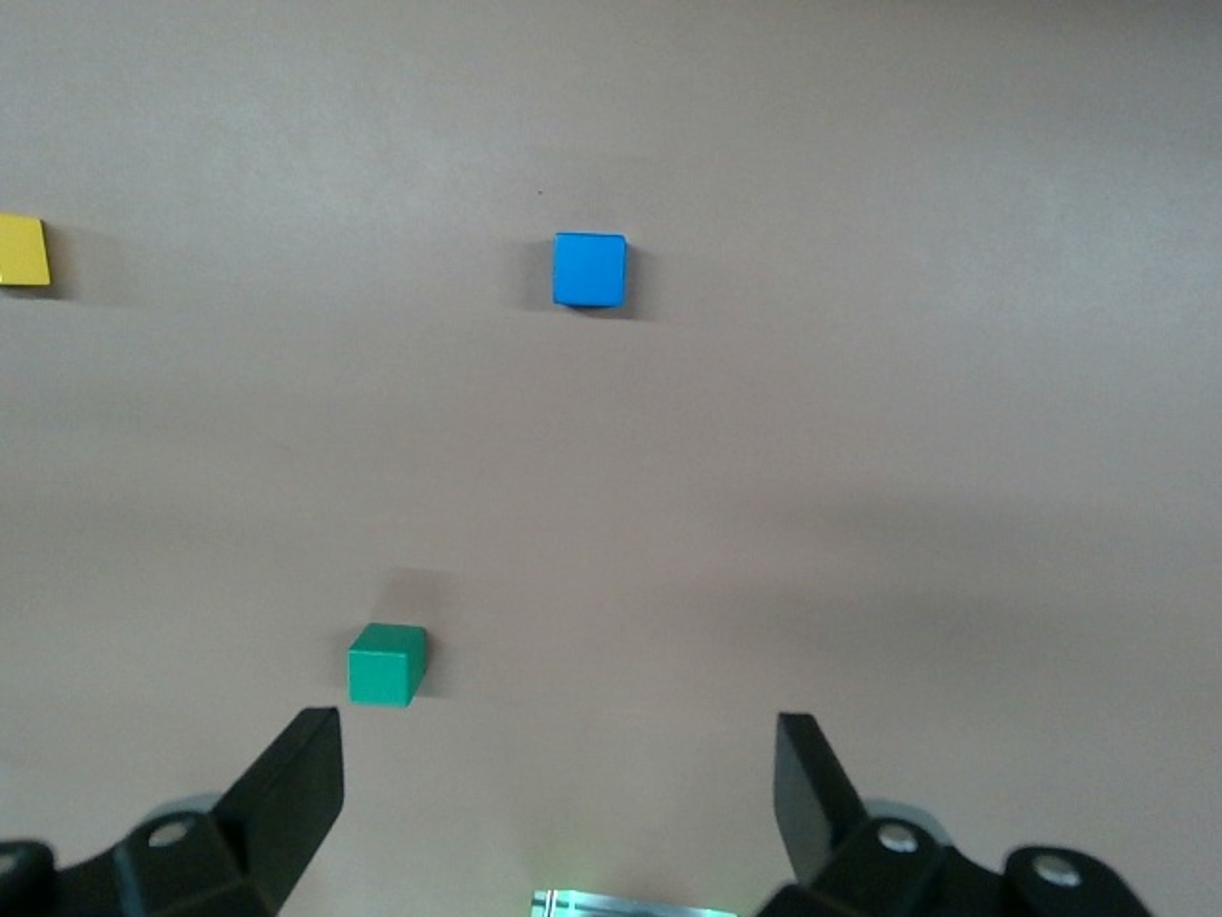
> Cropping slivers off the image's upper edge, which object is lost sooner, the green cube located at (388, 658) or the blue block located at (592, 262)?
the blue block
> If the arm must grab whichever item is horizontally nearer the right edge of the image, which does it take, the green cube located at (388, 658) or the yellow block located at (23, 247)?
the green cube
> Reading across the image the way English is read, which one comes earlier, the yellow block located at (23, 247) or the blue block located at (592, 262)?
the yellow block
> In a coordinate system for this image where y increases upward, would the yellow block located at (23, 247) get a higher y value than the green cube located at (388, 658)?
yes
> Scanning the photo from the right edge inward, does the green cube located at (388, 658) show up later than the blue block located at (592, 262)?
yes
